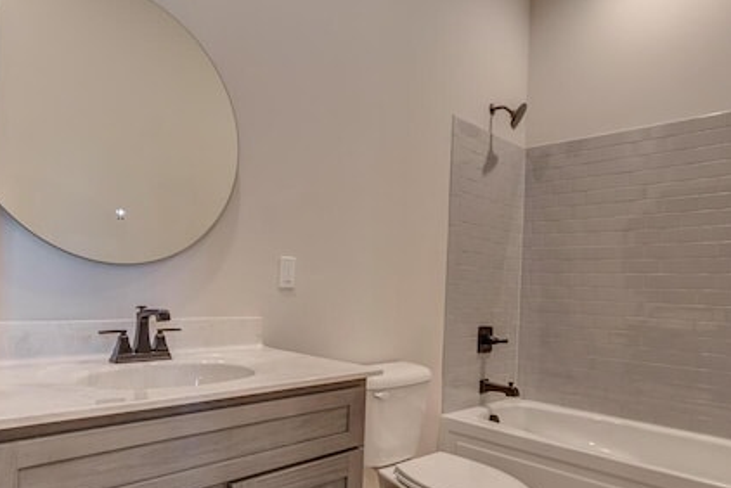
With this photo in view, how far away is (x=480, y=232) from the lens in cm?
280

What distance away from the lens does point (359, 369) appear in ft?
4.54

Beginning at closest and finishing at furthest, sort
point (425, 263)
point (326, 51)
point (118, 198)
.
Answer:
1. point (118, 198)
2. point (326, 51)
3. point (425, 263)

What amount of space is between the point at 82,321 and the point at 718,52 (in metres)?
2.83

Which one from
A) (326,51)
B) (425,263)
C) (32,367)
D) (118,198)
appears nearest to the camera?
(32,367)

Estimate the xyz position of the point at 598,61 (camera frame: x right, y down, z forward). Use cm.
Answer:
(120, -94, 292)

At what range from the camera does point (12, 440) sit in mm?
792

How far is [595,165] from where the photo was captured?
287 cm

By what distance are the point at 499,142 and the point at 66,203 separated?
222 cm

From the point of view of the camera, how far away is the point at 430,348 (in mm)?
2481

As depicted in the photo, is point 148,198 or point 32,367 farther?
point 148,198

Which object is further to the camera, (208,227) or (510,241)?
(510,241)

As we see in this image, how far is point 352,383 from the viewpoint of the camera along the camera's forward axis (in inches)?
53.7

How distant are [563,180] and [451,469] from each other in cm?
178

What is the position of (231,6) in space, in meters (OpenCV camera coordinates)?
(-0.44, -0.76, 1.76)

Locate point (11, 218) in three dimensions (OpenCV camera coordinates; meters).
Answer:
(-0.87, -0.06, 1.28)

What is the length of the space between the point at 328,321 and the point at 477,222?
1107 millimetres

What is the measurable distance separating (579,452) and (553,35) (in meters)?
2.22

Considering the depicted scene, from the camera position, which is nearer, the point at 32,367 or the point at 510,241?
the point at 32,367

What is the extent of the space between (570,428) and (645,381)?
0.43 m

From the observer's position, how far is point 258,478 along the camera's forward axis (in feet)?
3.66

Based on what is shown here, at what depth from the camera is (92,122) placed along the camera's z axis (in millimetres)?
1428

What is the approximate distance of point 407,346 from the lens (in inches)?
93.3
